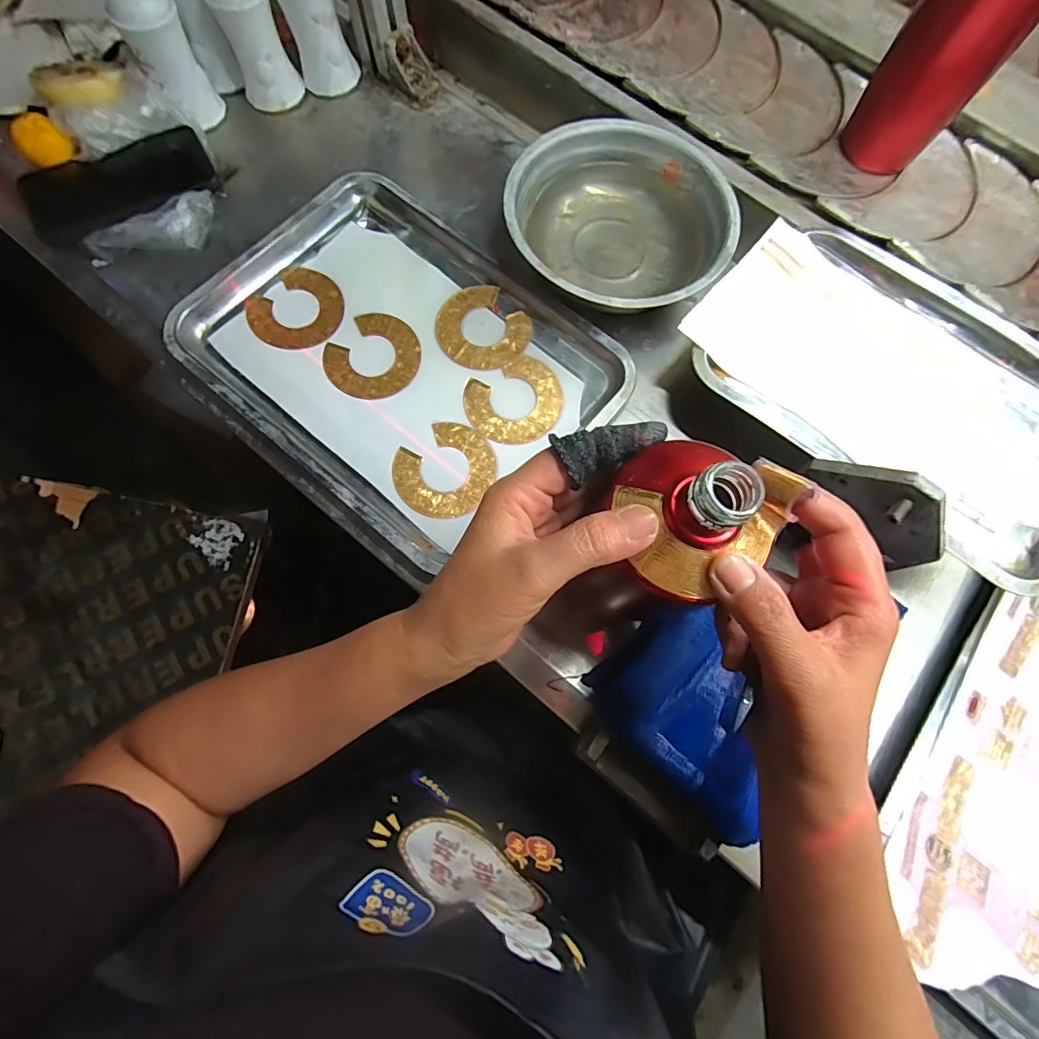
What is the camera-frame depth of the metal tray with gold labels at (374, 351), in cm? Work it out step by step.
Edge pixels: (190, 291), (451, 552)
Physical size across the view: about 32.0 cm
Size in pixels = sqrt((451 - 190)^2 + (552 - 291)^2) = 369 px
Focal length: about 470 px
Depth = focal length * physical size / size in pixels = 470 * 32.0 / 369 = 40.8 cm
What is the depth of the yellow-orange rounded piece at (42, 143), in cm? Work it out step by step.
Edge pixels: (15, 116), (63, 164)
Physical size across the view: about 6.3 cm
Size in pixels = sqrt((63 - 15)^2 + (164 - 116)^2) = 68 px
Depth = focal length * physical size / size in pixels = 470 * 6.3 / 68 = 43.5 cm
